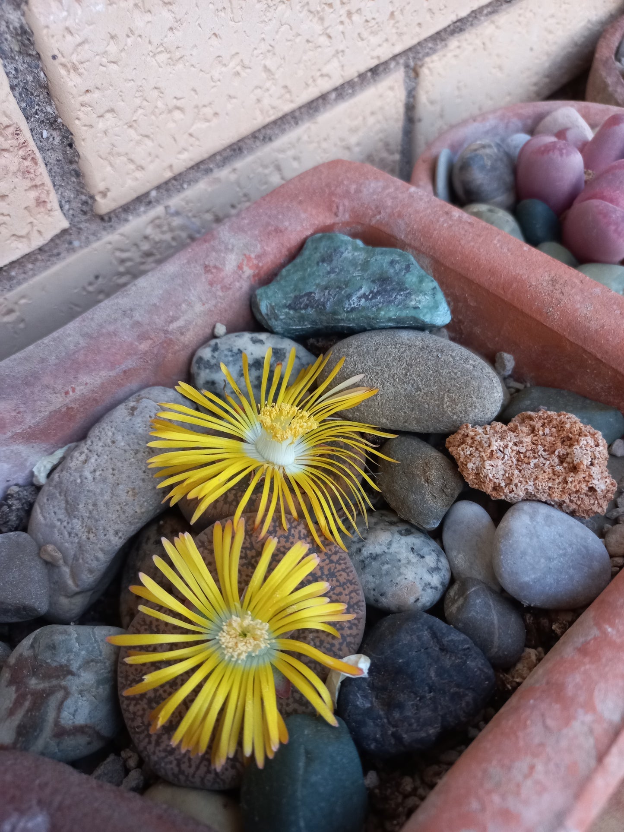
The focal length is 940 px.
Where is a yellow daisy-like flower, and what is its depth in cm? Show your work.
Position in the image: (235, 643)
Endpoints: (220, 768), (242, 521)
Size in pixels = √((242 − 220)² + (768 − 521)²) = 248 px
Real size ≈ 3.5 cm
Depth = focal length × real size / size in pixels = 940 × 3.5 / 248 = 13.3 cm
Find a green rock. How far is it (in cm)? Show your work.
Position in the image: (350, 290)
Endpoints: (254, 294), (439, 290)
Size in pixels = √((439 − 254)² + (294 − 290)²) = 185 px
Real size ≈ 3.2 cm
Depth = focal length × real size / size in pixels = 940 × 3.2 / 185 = 16.3 cm
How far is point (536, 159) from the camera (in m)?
0.198
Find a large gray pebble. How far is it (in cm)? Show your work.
Position in the image: (98, 501)
Endpoints: (50, 616), (150, 387)
Size in pixels = √((150 − 50)² + (616 − 387)²) = 250 px
Real size ≈ 3.9 cm
Depth = focal length × real size / size in pixels = 940 × 3.9 / 250 = 14.7 cm
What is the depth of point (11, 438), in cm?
14.9
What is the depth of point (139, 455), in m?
0.150
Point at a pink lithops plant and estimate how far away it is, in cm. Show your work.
Position in the image: (550, 172)
Endpoints: (530, 140), (569, 206)
Size in pixels = √((569 − 530)² + (206 − 140)²) = 77 px
Real size ≈ 1.6 cm
Depth = focal length × real size / size in pixels = 940 × 1.6 / 77 = 19.5 cm
